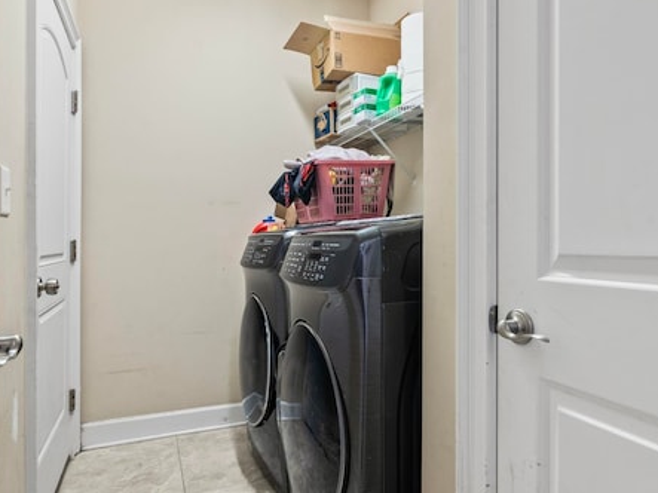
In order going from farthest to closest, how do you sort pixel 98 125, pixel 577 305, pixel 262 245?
pixel 98 125
pixel 262 245
pixel 577 305

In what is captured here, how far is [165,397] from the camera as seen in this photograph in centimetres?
248

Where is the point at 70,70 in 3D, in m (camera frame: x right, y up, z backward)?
(-1.22, 0.84, -2.15)

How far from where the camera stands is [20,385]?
1.37 meters

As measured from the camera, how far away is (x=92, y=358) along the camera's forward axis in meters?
2.36

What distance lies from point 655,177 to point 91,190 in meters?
2.44

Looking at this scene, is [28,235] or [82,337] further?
[82,337]

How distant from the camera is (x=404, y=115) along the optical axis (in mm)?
2022

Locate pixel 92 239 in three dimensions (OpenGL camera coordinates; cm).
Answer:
(-123, 4, -237)

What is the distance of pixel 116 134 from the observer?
2411 mm

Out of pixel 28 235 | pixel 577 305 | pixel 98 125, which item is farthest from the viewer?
pixel 98 125

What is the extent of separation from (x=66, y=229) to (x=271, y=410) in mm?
1278

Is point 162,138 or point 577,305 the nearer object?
point 577,305

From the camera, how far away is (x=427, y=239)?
3.60ft

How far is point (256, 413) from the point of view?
1983 mm

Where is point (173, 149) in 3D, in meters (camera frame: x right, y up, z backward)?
(-0.87, 0.55, -2.51)

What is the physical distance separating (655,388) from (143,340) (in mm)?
2359

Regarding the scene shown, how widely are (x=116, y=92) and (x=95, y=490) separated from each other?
1.91m

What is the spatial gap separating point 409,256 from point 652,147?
61 centimetres

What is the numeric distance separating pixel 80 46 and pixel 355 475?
2376mm

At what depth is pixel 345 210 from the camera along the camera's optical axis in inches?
76.7

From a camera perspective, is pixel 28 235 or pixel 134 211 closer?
pixel 28 235

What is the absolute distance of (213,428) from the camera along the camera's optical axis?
100 inches
